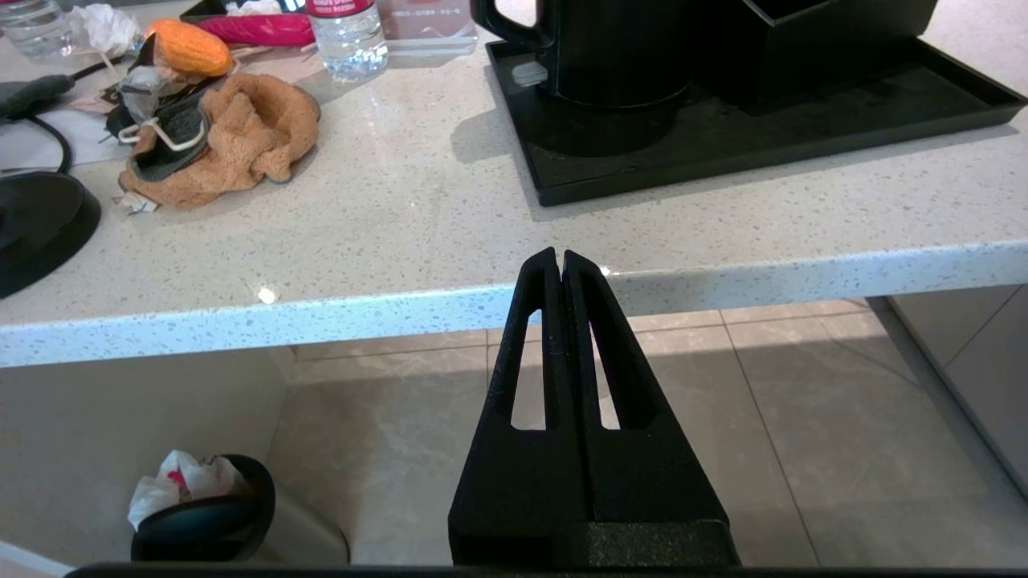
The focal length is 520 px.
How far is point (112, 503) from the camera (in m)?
0.747
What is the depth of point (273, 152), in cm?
38.7
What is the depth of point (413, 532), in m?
1.072
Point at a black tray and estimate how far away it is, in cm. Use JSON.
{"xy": [601, 153], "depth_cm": 38.8}
